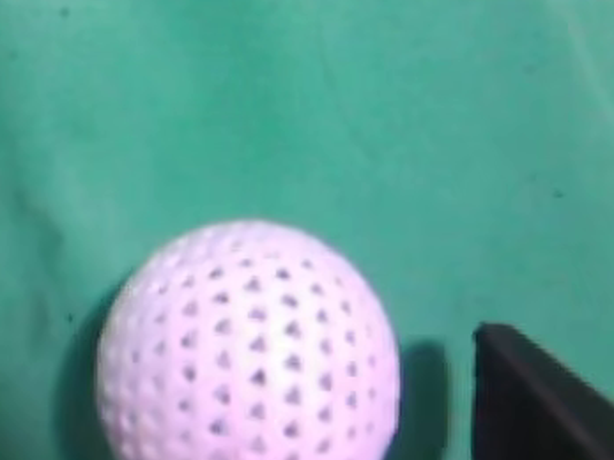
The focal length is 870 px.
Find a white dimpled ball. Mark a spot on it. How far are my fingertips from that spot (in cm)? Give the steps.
Where the fingertips would meet: pixel (213, 314), depth ≈ 12.1 cm
White dimpled ball: pixel (248, 379), depth ≈ 10.2 cm
Forward = object depth - fingertip depth = 10.2 - 12.1 = -1.9 cm
Right of the fingertips ≈ 0.4 cm
Down from the fingertips ≈ 0.3 cm
Straight-line distance = √(forward² + right² + down²) = √((-1.9)² + 0.4² + 0.3²) = 2.0 cm
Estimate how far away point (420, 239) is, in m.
0.139
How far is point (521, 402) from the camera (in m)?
0.098
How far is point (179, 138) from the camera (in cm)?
13.6
